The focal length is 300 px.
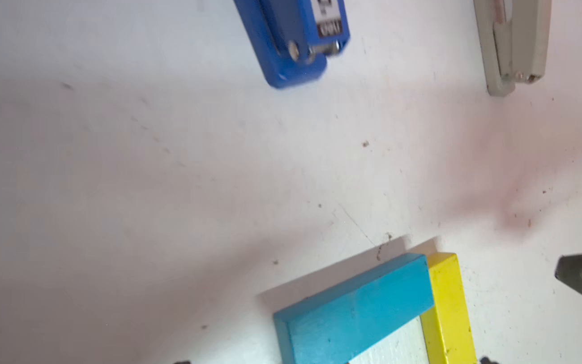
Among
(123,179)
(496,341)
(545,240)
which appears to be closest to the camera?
(123,179)

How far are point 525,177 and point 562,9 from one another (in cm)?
22.8

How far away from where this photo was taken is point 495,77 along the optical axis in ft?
0.739

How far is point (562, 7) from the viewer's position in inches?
12.86

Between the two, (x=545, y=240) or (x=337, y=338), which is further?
(x=545, y=240)

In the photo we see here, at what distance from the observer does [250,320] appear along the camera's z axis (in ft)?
0.409

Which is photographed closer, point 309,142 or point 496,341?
point 309,142

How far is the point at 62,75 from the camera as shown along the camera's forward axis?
0.111m

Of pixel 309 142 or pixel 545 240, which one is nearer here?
pixel 309 142

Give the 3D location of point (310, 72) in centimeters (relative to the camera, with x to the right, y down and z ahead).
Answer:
(1.0, -4.6, 14.4)

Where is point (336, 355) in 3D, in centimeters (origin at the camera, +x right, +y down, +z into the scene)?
(2.0, 7.1, 12.3)

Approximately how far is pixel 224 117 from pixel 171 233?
0.158 feet

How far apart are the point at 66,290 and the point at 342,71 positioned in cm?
14.4

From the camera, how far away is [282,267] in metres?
0.134

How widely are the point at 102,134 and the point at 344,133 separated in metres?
0.103

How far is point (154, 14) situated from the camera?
0.126 metres

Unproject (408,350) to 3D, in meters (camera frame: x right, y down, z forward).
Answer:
(0.068, 0.092, 0.159)

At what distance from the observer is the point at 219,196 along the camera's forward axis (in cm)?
12.7

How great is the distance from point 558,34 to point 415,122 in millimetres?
283

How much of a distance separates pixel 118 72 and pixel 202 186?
4.5 cm

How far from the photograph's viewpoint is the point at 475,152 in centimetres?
21.3

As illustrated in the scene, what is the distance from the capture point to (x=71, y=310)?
0.102m

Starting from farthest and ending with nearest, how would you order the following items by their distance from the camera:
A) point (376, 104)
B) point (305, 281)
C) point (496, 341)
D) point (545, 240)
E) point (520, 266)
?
1. point (545, 240)
2. point (520, 266)
3. point (496, 341)
4. point (376, 104)
5. point (305, 281)
